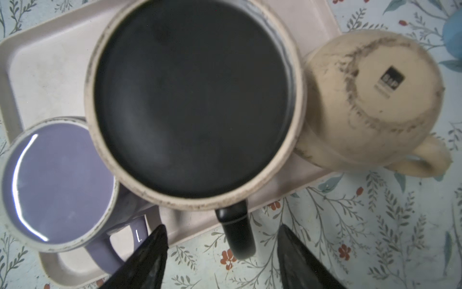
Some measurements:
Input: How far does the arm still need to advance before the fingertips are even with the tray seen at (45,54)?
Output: 5.8 in
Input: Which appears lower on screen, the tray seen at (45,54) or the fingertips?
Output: The fingertips
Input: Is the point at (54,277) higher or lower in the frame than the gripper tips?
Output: Lower
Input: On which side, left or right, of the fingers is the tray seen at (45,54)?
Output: Left
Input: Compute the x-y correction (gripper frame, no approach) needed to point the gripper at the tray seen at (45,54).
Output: 8.3 in left; 3.5 in up
